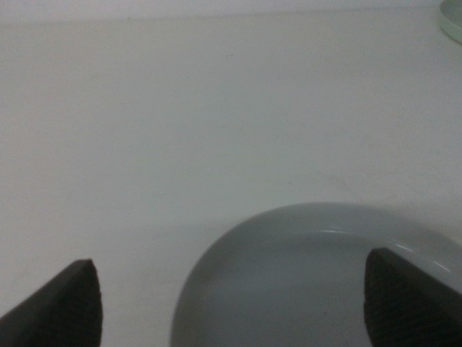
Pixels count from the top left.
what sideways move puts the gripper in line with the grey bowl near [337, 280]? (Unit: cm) The TCP must translate sideways to align with the grey bowl near [337, 280], by 6.2 cm right.
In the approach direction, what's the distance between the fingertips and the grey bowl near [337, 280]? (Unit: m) The remaining forward travel before the fingers are even with the grey bowl near [337, 280] is 0.110 m.
